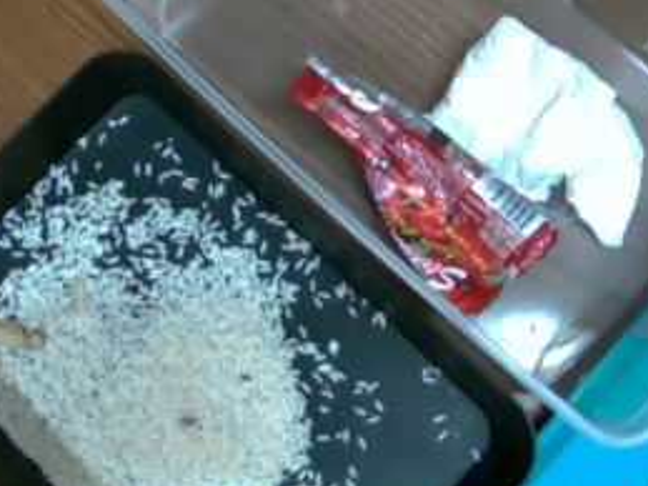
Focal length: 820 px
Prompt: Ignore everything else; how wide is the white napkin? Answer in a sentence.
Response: It measures about 2.4 inches.

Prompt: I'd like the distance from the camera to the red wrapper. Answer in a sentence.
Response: It's about 14.3 inches away.

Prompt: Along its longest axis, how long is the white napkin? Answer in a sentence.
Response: It's about 3.9 inches long.

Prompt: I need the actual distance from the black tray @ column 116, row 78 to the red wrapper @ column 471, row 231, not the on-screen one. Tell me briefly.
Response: 7.5 inches or so.

